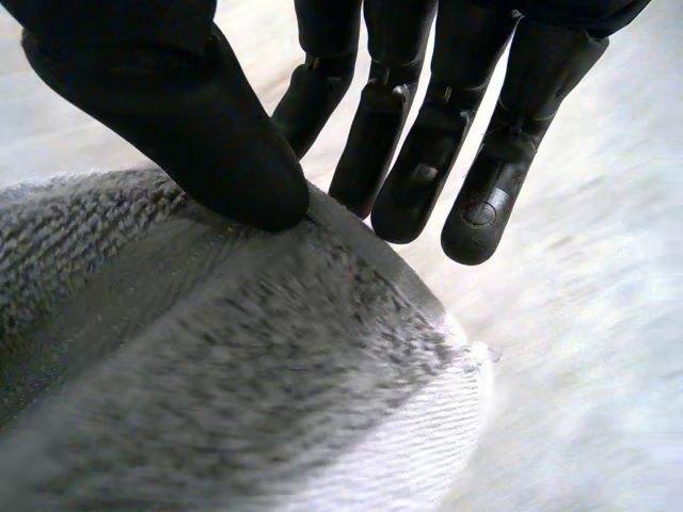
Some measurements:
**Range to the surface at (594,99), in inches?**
27.8

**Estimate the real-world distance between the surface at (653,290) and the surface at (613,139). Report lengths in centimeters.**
25.4

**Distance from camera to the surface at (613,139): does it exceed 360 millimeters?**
Yes

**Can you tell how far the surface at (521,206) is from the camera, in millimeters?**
638

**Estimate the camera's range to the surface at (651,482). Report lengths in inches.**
21.7

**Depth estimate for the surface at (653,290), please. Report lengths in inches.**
24.5

